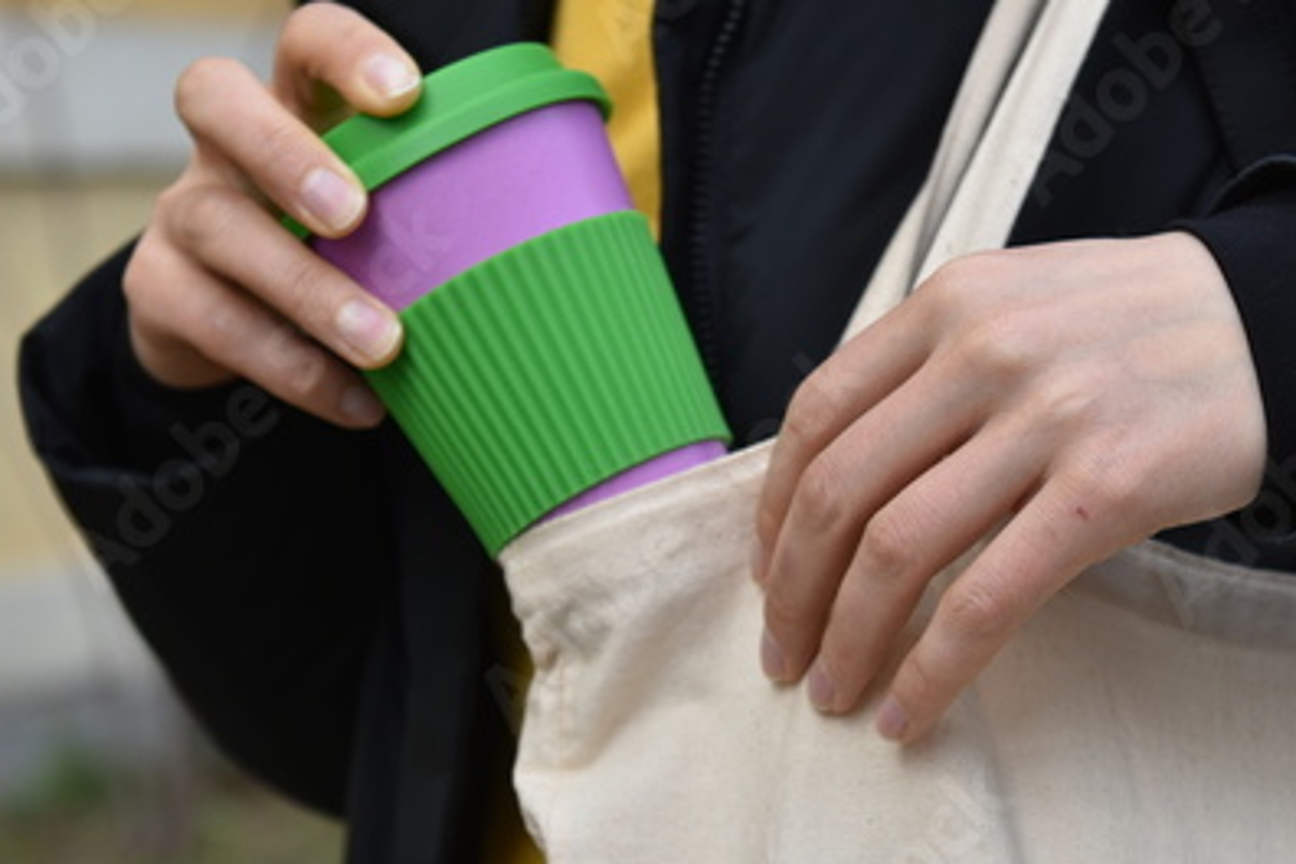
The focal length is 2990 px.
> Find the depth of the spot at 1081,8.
770 millimetres from the camera.
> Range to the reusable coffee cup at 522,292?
The reusable coffee cup at 522,292 sits about 792 millimetres away.
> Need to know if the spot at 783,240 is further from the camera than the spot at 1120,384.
yes
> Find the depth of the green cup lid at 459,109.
I'd say 792 millimetres.
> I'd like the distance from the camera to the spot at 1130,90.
The depth is 797 millimetres.
